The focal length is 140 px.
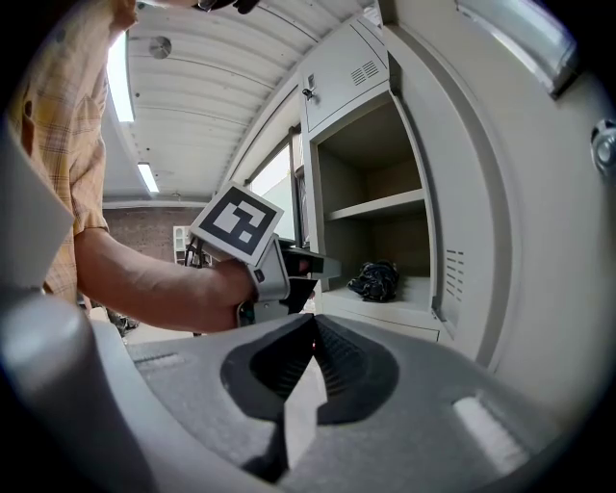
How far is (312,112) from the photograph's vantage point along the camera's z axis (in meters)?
0.352

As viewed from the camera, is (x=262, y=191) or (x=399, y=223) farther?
(x=262, y=191)

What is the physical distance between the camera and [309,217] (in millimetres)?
384

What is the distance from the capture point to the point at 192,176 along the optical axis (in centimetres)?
272.9

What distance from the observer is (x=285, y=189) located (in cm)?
190.1

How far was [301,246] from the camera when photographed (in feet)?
5.032

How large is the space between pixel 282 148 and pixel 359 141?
1961 millimetres

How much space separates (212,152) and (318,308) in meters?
3.190

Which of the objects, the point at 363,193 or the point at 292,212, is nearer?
the point at 363,193

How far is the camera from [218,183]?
3428 millimetres

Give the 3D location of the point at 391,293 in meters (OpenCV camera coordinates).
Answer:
(0.165, 0.102, 0.265)

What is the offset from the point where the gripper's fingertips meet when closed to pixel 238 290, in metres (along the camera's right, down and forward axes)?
(-0.056, -0.012, 0.011)

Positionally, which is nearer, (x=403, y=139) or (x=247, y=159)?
(x=403, y=139)

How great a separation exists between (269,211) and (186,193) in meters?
5.060

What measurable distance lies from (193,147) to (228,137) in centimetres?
69.1

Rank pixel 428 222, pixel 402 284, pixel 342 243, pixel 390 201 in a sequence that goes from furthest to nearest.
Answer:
pixel 342 243 → pixel 402 284 → pixel 390 201 → pixel 428 222

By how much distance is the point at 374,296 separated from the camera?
0.861ft

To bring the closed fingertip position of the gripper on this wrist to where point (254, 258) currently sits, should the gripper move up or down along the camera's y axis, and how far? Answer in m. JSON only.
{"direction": "up", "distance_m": 0.040}

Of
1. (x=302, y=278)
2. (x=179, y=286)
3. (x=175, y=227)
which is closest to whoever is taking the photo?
(x=179, y=286)

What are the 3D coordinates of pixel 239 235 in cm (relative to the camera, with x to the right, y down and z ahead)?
(-5.9, -0.7, 11.5)

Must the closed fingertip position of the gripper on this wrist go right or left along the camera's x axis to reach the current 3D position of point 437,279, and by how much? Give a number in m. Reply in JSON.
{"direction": "right", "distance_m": 0.200}

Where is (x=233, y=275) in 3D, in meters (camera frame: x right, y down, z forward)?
(-0.067, 0.029, 0.118)

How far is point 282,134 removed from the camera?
173.1 cm

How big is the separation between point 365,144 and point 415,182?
0.918 ft

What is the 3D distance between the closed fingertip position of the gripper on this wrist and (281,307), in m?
0.046

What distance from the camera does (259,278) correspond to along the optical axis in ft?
0.375

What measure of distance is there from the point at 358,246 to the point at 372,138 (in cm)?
36.6
